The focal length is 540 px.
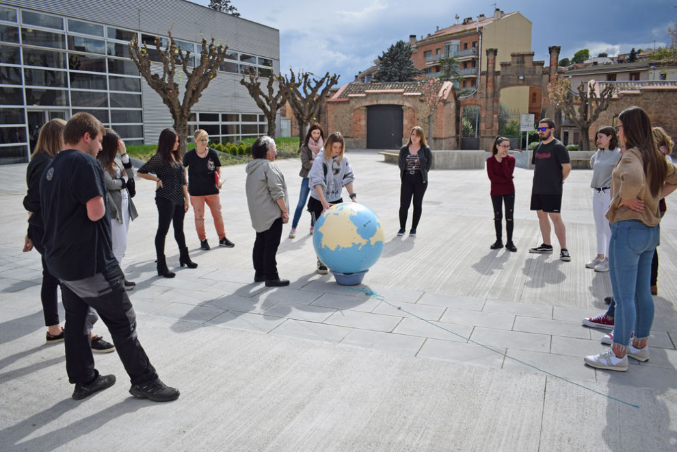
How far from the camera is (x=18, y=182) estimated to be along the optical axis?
17.4m

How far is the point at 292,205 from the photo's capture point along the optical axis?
12625mm

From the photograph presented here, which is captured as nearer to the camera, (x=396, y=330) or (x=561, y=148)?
(x=396, y=330)

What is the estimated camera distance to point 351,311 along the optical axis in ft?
18.0

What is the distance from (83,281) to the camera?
3531mm

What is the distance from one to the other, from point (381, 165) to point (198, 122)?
39.2ft

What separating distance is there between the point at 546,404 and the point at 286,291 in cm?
328

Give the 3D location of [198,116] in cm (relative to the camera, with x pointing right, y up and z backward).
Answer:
(-804, 631, -3125)

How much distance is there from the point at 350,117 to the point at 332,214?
36.4 m

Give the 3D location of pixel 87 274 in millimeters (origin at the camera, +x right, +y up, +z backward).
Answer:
(-1608, -309, -3479)

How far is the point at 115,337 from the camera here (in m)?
3.66

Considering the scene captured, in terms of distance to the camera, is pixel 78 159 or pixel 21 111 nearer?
pixel 78 159

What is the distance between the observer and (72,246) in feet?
11.4

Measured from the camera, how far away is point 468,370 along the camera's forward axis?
408cm

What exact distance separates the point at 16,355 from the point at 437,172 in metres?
19.0

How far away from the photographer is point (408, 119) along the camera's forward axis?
4022 cm

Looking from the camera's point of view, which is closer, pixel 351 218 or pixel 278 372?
pixel 278 372

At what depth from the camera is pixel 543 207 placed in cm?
767

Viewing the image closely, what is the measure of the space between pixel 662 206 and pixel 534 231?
13.9ft

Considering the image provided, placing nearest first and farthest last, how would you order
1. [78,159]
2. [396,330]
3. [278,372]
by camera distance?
1. [78,159]
2. [278,372]
3. [396,330]

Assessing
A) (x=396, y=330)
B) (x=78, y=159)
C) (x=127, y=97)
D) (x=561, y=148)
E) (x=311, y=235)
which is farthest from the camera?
(x=127, y=97)

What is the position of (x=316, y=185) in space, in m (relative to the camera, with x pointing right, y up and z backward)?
(-0.29, 0.54, -7.19)

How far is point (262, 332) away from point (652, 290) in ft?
13.9
